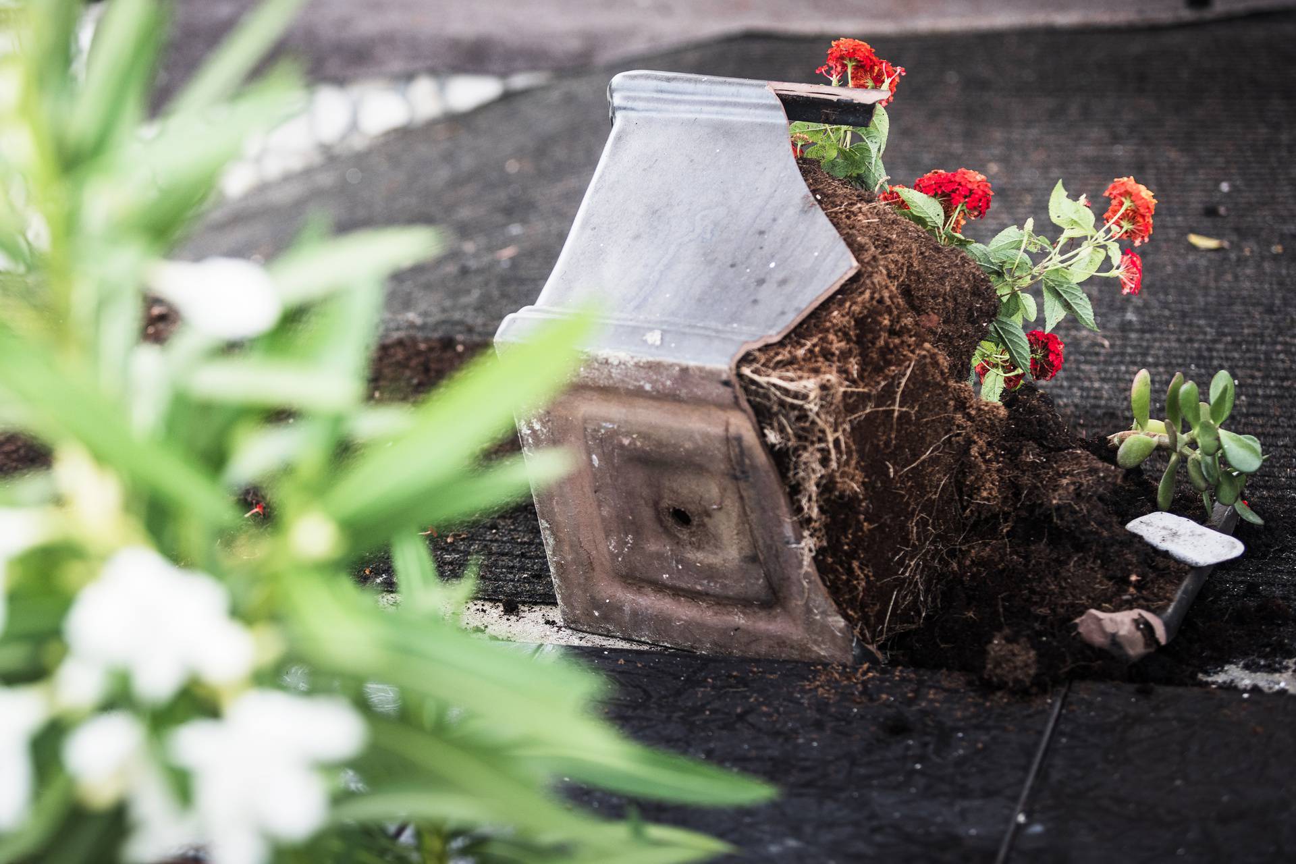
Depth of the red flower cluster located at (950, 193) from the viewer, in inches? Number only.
30.4
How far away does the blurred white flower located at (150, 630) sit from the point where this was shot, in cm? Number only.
43.0
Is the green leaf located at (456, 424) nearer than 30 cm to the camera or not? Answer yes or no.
No
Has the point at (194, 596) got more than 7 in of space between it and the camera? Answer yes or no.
Yes
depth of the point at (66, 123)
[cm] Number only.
48.2
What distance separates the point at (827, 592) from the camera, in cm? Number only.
67.4
